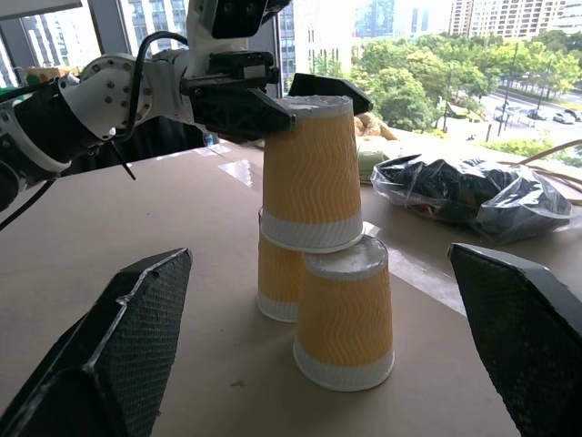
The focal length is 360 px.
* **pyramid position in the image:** (318, 273)
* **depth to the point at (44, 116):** 28.8 centimeters
